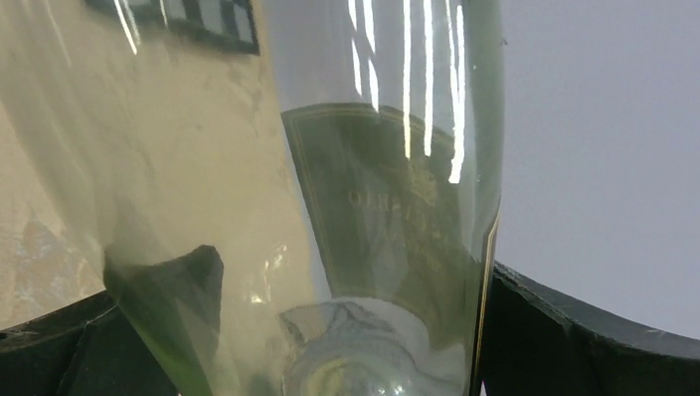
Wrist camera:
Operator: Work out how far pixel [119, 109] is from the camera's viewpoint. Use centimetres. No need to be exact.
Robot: About 25 cm
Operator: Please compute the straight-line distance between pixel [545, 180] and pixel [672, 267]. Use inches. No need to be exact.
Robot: About 8 in
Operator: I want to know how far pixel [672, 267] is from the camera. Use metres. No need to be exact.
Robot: About 0.62 m
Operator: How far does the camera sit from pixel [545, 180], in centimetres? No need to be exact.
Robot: About 64 cm
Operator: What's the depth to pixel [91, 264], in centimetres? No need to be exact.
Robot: About 34 cm
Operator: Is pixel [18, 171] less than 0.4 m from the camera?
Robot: Yep
